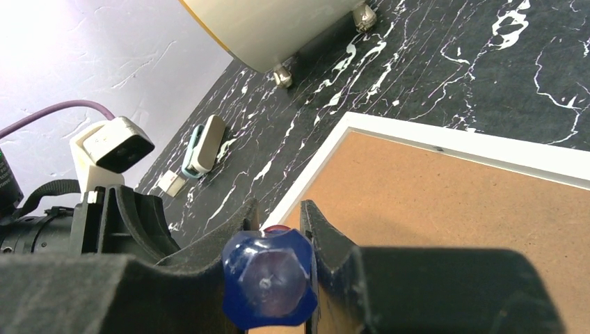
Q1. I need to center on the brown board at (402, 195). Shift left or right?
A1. right

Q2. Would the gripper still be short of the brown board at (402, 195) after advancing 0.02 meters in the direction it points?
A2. yes

